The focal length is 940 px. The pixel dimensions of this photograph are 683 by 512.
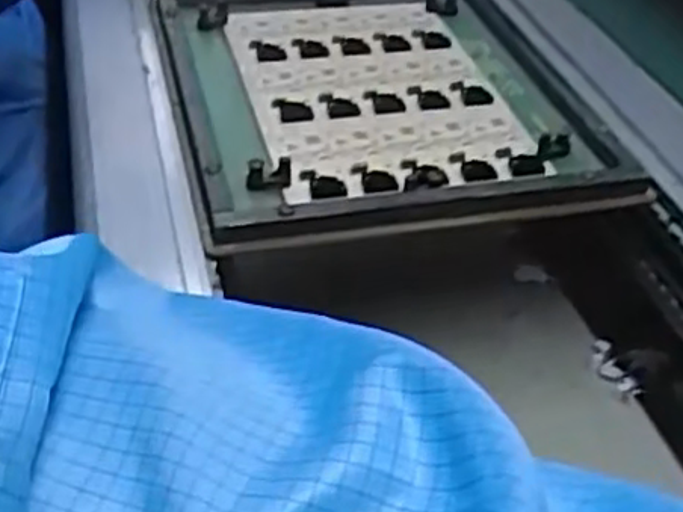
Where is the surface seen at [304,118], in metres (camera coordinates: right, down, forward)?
(-0.018, -0.069, 0.467)

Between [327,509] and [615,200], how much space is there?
26.7 centimetres

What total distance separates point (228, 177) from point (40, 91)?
40.5 centimetres

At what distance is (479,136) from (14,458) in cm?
32.2

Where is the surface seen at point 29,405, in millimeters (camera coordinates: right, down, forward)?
(-63, 30, 191)

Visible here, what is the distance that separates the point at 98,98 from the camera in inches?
18.30

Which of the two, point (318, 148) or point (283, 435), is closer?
point (283, 435)

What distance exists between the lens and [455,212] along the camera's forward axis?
0.410 meters

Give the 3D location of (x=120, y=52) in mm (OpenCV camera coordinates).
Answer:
(-119, -110, 507)

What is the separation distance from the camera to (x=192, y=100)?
463 mm

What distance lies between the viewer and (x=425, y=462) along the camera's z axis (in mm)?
206

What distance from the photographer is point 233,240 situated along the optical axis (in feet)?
1.293

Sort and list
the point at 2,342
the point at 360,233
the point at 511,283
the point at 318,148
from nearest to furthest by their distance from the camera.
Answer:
1. the point at 2,342
2. the point at 360,233
3. the point at 318,148
4. the point at 511,283

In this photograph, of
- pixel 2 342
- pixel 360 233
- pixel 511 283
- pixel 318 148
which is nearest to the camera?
pixel 2 342

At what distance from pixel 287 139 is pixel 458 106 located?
3.73 inches

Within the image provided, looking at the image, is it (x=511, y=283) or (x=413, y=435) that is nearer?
(x=413, y=435)

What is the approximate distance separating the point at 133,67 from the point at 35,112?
0.288m

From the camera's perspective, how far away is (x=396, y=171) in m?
0.432

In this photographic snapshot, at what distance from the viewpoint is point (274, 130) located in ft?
1.505

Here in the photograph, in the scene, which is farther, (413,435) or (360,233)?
(360,233)

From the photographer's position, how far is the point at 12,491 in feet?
0.616

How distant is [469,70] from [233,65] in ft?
0.419

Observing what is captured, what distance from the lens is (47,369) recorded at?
0.652 ft
